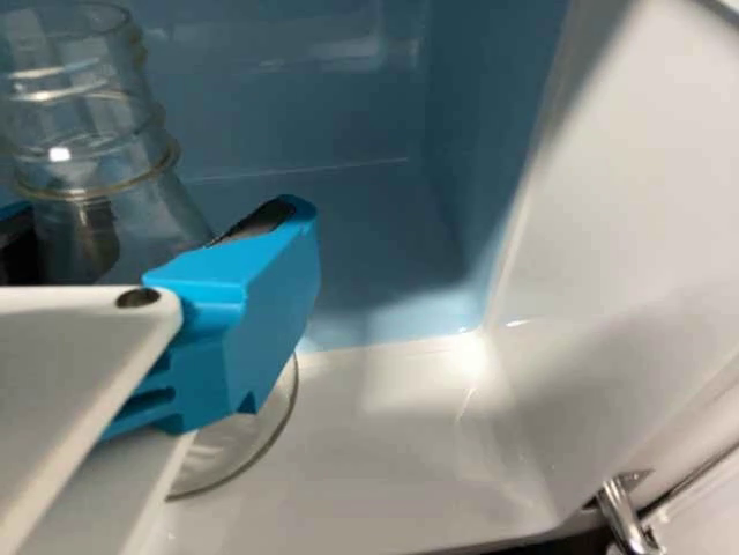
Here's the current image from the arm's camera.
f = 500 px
Point to the white incubator floor, then give the depth in centimetres. -> (x=403, y=438), 20 cm
please estimate depth for the spot at (x=634, y=201)
Measure in centimetres. Roughly is fine. -> 11 cm
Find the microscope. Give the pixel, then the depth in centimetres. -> no microscope in this image
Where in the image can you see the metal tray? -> not visible
